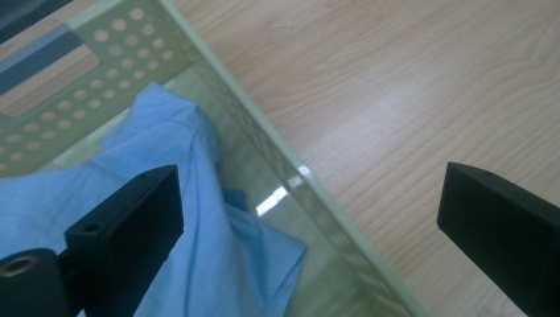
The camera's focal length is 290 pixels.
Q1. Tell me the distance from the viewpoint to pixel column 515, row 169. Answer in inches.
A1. 8.8 inches

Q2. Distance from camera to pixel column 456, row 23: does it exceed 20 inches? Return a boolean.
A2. false

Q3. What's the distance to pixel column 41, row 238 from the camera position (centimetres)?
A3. 13.3 centimetres

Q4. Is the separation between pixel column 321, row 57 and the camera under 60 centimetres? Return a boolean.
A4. true

